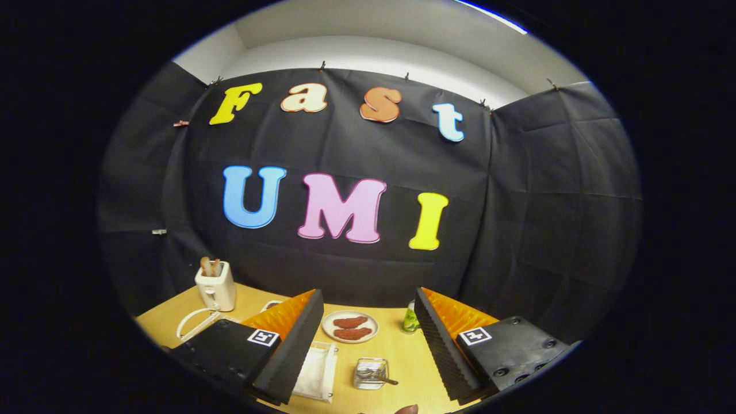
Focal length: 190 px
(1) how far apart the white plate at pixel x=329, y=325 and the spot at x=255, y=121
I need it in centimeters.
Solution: It's about 107.0 centimeters.
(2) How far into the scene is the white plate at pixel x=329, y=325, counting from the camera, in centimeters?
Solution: 54.6 centimeters or so.
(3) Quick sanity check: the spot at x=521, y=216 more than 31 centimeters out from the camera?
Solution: Yes
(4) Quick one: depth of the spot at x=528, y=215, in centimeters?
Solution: About 69.4 centimeters.
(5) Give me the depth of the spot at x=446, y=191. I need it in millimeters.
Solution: Maybe 870 millimeters.
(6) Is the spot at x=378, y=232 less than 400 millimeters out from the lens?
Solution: No
